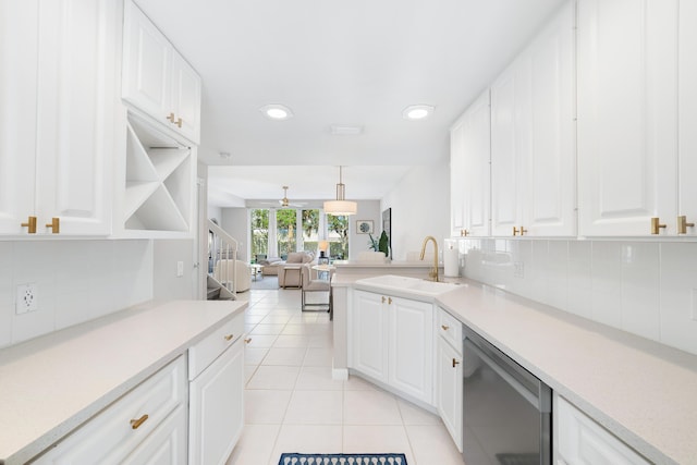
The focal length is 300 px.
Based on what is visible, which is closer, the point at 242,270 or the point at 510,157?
the point at 510,157

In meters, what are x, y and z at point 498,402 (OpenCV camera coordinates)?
(0.63, 0.71, 1.26)

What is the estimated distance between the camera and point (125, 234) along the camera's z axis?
1.30m

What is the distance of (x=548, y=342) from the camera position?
3.87ft

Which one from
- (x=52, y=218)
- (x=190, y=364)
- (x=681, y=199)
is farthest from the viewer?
(x=190, y=364)

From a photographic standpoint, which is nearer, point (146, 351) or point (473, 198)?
point (146, 351)

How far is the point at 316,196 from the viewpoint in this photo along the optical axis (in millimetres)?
9508

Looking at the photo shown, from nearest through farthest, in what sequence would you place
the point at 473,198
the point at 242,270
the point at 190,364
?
1. the point at 190,364
2. the point at 473,198
3. the point at 242,270

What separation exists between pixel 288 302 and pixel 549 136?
537 centimetres

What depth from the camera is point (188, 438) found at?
4.13ft

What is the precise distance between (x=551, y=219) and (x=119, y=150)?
1894 mm

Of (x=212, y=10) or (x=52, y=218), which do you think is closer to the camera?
(x=52, y=218)

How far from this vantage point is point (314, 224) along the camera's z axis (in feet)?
35.4

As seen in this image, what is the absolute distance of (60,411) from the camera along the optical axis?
729 millimetres

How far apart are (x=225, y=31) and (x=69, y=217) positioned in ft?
3.67

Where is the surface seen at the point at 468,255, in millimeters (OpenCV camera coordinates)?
(1171, 223, 2918)

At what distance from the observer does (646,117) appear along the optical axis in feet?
3.01

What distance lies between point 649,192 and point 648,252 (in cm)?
45

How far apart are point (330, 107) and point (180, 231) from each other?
55.8 inches

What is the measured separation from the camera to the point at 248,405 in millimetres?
2281

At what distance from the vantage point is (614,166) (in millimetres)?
1025

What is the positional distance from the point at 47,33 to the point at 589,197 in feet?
6.40

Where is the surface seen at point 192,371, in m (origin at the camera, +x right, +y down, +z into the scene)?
(-0.66, 0.59, 1.27)
